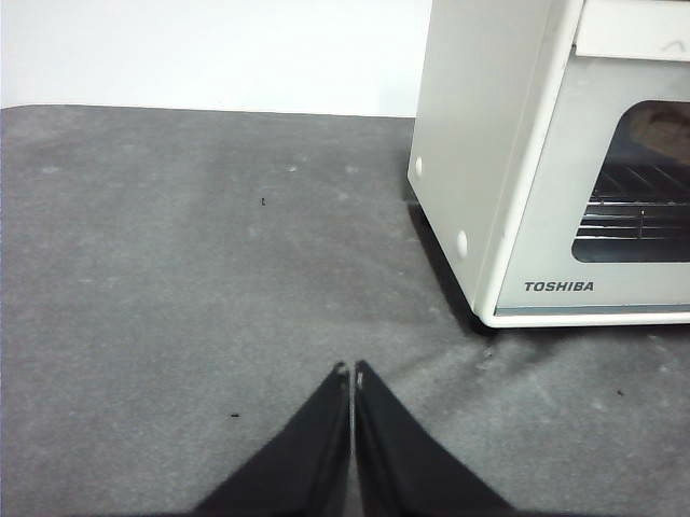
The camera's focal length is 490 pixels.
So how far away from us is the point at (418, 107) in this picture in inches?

16.3 inches

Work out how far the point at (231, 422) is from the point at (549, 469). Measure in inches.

6.2 inches

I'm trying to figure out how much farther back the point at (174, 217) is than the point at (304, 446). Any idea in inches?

13.3 inches

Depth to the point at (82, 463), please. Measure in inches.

8.8 inches

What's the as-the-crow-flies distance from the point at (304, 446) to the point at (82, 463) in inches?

7.7 inches

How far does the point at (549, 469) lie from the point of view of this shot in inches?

9.4 inches

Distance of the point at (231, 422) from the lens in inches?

9.8 inches

